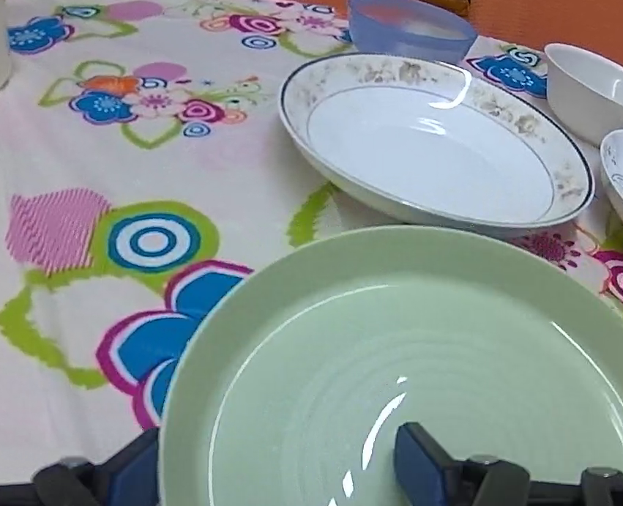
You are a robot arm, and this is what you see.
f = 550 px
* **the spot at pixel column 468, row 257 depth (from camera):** 193 millimetres
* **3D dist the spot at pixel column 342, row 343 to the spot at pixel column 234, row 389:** 39 millimetres
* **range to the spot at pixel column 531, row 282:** 190 millimetres
